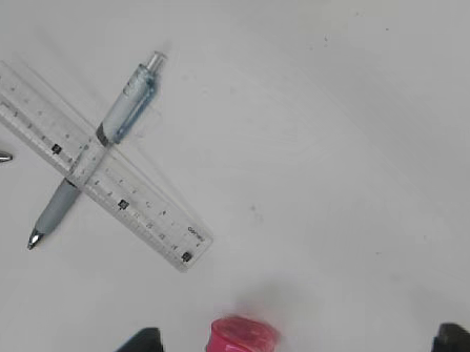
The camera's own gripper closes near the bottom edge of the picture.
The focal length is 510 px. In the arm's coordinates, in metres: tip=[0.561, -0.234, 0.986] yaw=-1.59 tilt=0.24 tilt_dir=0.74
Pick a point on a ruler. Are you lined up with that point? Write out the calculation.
Ruler: pixel (20, 100)
Going straight down, the gripper lands at: (342, 194)
Gap right in the picture ≈ -0.191 m
Gap up in the picture ≈ 0.053 m
Picture right, in the arm's axes = (cos(yaw), sin(yaw)) = (cos(-1.59), sin(-1.59)) = (-0.019, -1.000)
Picture up, in the arm's axes = (-sin(yaw), cos(yaw)) = (1.000, -0.019)
Move = gap right × picture right + gap up × picture up = -0.191 × (-0.019, -1.000) + 0.053 × (1.000, -0.019) = (0.057, 0.190) m
Target = tip + move = (0.561, -0.234) + (0.057, 0.190) = (0.618, -0.044) m
Length of the move = √(0.057² + 0.190²) = 0.198 m
Lined up (within 0.02 m)? 0.198 ≥ 0.02, so no
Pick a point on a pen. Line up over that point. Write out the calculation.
Pen: pixel (137, 94)
Going straight down, the gripper lands at: (342, 194)
Gap right in the picture ≈ -0.122 m
Gap up in the picture ≈ 0.057 m
Picture right, in the arm's axes = (cos(yaw), sin(yaw)) = (cos(-1.59), sin(-1.59)) = (-0.019, -1.000)
Picture up, in the arm's axes = (-sin(yaw), cos(yaw)) = (1.000, -0.019)
Move = gap right × picture right + gap up × picture up = -0.122 × (-0.019, -1.000) + 0.057 × (1.000, -0.019) = (0.059, 0.121) m
Target = tip + move = (0.561, -0.234) + (0.059, 0.121) = (0.620, -0.113) m
Length of the move = √(0.059² + 0.121²) = 0.135 m
Lined up before the move (within 0.02 m)? 0.135 ≥ 0.02, so no
